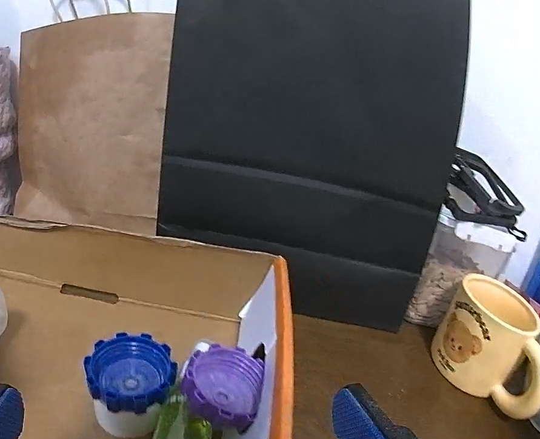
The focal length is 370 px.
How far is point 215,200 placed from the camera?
32.2 cm

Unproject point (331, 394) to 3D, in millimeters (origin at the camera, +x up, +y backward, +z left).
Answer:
(-127, -255, -51)

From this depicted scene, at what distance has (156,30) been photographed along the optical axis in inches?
12.75

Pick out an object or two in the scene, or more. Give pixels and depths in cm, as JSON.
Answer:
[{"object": "blue-capped bottle", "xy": [130, 377], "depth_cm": 18.2}, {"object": "yellow bear mug", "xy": [487, 342], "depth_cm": 26.4}, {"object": "open cardboard box", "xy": [277, 385], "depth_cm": 16.9}, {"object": "purple-capped bottle", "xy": [220, 385], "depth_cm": 18.0}]

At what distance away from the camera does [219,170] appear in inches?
12.37

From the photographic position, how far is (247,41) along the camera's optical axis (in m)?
0.281

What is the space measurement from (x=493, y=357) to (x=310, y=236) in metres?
0.197

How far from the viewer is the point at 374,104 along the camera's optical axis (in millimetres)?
289

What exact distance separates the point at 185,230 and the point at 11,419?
10.33 inches

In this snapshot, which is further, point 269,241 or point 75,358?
point 269,241

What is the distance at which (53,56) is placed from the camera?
33.6cm

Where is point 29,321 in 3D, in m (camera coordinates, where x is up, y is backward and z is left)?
(-0.080, -0.250, 0.195)

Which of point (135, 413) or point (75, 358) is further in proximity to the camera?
point (75, 358)

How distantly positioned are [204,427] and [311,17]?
0.983 feet

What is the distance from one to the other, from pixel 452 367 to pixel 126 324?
0.289m

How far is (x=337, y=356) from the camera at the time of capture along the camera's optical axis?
0.298m

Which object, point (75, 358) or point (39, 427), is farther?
point (75, 358)

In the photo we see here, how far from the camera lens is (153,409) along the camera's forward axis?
7.02 inches
